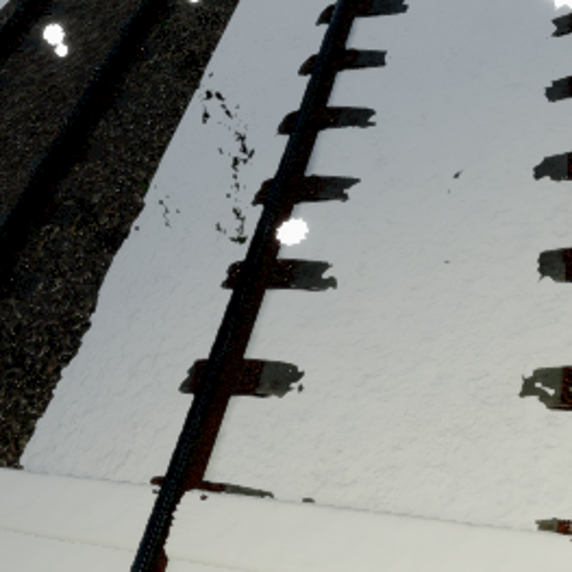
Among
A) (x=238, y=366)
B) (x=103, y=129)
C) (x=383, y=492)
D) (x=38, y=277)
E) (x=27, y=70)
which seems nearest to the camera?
(x=383, y=492)

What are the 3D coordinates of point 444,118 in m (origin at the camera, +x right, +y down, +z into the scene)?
(1.15, -1.18, 5.12)

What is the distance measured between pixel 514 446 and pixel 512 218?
5.07ft

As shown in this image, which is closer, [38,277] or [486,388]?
[486,388]

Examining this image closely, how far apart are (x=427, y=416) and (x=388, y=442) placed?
249mm

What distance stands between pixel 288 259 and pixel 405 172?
3.48 feet

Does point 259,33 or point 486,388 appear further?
point 259,33

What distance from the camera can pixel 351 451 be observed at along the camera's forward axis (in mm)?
3578

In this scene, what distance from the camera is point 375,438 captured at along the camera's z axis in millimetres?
3567

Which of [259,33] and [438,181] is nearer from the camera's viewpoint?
[438,181]

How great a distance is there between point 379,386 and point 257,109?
3.06 m

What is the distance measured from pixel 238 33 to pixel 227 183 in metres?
2.53

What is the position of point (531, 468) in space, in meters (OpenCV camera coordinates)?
(1.15, 0.86, 3.20)

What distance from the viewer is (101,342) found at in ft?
15.9

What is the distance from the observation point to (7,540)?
12.5ft

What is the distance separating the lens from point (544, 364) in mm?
3535

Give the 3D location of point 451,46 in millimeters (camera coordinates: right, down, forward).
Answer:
(1312, -1870, 5682)

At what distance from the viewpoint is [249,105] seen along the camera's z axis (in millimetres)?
6108

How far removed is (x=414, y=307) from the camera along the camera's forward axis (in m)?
4.08

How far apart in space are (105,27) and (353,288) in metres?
5.63

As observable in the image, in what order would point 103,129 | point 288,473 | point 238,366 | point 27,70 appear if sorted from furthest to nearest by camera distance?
1. point 27,70
2. point 103,129
3. point 238,366
4. point 288,473

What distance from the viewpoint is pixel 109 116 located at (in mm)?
6853

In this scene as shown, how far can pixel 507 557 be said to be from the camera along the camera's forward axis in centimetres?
289
